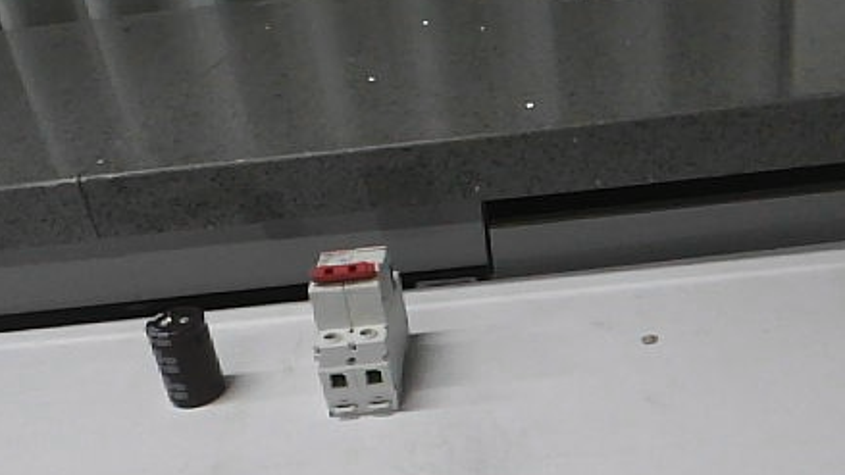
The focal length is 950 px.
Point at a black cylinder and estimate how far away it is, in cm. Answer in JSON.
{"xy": [179, 337], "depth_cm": 47.4}
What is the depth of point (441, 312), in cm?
55.3
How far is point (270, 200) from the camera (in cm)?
55.0
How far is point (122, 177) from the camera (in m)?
0.545
